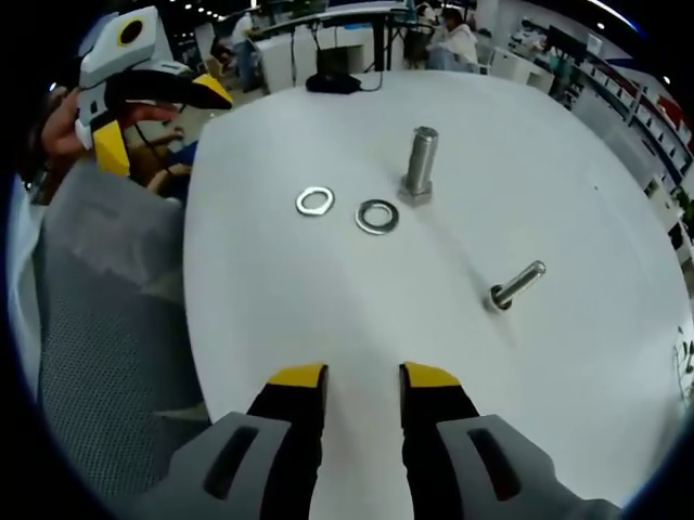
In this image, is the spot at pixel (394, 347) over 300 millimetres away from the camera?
No
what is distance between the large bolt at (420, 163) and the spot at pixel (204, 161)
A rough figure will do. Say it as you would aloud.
Two hundred ninety-eight millimetres
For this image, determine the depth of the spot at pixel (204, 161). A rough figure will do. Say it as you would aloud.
Two hundred sixty millimetres
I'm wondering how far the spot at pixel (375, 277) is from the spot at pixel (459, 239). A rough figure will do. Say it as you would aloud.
Seventy-seven millimetres
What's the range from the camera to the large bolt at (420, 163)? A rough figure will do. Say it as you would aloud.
One hundred fifty-eight millimetres
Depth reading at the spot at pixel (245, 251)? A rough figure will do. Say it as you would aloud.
One hundred eighty-one millimetres
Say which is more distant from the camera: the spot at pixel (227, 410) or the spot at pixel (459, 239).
The spot at pixel (459, 239)
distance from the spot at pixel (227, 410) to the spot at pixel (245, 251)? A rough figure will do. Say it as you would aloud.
One hundred thirty millimetres
